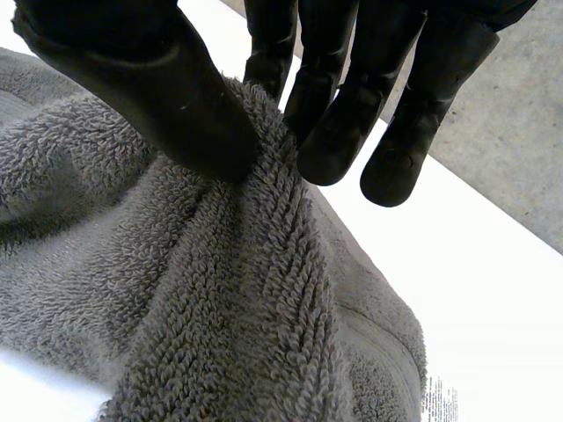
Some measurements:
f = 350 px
Let me know the depth of the white label located at (439,400).
Answer: 26.8 cm
Give me the direct distance from the point at (417,249) to the white label located at (439,400).
Answer: 16.3 cm
Report the depth value at the point at (417,249).
Answer: 39.0 cm
Along the viewing direction, how far away is the point at (555,319)?
Answer: 39.0 cm
The point at (224,30) — depth?
Answer: 63.9 cm
Report the depth value at the point at (521,202).
Answer: 54.6 cm
